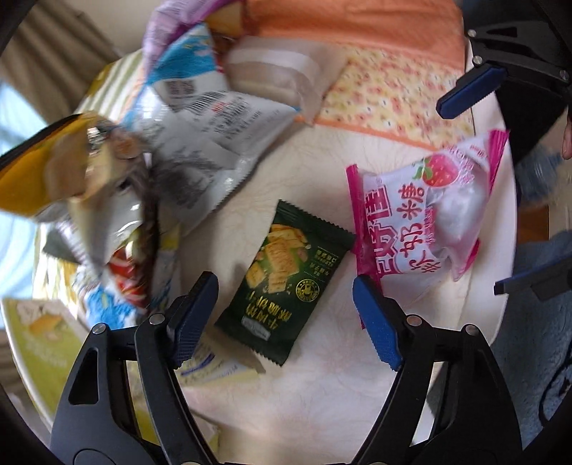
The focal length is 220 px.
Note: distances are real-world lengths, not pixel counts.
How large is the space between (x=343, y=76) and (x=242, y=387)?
0.276 meters

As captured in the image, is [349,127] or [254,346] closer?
[254,346]

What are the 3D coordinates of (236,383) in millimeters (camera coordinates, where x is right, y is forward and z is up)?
(-38, 133, -125)

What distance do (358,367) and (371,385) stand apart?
0.020 metres

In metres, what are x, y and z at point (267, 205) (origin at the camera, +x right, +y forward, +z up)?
(-0.012, 0.156, 0.011)

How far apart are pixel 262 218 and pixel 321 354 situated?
104 mm

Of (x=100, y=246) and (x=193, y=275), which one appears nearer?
(x=100, y=246)

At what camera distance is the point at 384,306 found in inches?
2.96

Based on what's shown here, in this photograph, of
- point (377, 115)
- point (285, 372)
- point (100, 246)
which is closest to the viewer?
point (100, 246)

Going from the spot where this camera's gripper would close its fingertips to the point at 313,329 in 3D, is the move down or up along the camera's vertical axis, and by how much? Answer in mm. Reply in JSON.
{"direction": "down", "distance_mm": 36}

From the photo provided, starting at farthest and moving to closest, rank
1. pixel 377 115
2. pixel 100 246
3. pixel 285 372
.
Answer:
pixel 377 115 → pixel 285 372 → pixel 100 246

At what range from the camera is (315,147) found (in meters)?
0.157

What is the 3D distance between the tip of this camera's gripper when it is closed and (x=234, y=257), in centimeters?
4.4

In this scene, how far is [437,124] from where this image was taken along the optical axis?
0.459ft

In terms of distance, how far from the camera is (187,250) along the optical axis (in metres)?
0.162

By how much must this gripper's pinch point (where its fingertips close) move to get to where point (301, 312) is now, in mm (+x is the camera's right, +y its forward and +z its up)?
(10, 1, -23)

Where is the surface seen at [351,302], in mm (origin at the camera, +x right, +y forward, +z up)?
(42, 132, -52)

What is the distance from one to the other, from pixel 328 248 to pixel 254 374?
107 mm

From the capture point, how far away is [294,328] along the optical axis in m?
0.131

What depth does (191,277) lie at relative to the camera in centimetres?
15.7

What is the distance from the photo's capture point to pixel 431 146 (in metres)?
0.139

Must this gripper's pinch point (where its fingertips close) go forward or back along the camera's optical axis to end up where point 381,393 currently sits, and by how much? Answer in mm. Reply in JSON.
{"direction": "back", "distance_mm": 20}

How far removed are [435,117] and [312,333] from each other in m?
0.196

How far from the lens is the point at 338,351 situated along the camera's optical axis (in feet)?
0.412

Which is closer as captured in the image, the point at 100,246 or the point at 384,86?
the point at 100,246

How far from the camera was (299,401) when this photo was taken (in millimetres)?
121

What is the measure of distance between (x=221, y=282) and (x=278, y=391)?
9.4 centimetres
